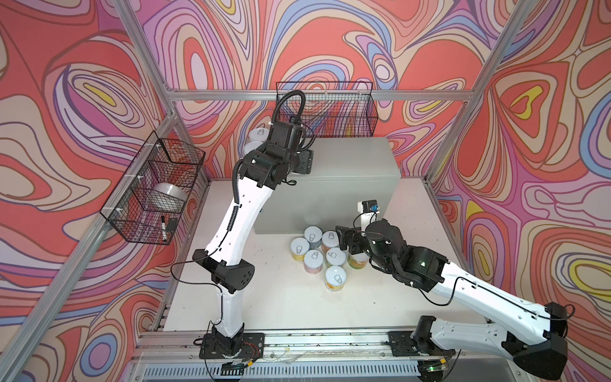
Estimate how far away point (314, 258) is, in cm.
88.4
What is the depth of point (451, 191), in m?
1.101
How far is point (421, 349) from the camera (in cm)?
66.6
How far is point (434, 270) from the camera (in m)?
0.484
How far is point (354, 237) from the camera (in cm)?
60.4
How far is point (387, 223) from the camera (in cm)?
51.2
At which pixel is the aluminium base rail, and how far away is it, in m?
(356, 355), 0.735 m
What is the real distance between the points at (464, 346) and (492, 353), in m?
0.064
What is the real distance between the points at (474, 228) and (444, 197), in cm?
24.9
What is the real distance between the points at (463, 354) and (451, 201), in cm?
63.1
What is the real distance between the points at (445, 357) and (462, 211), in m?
0.588
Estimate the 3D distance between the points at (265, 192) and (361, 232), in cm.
27.6
